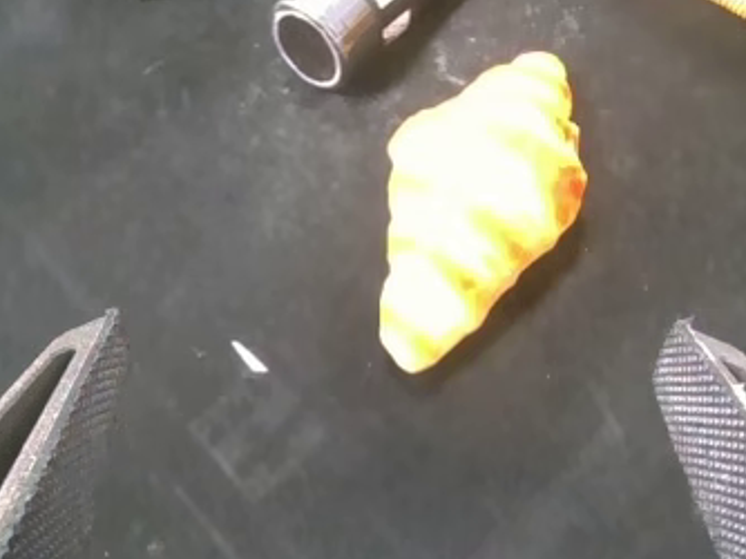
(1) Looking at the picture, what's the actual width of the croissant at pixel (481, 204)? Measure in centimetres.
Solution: Approx. 8.4 cm.
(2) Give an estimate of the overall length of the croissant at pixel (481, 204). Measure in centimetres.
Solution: Approx. 12.4 cm.
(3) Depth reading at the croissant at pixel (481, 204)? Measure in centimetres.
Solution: Approx. 28.8 cm.
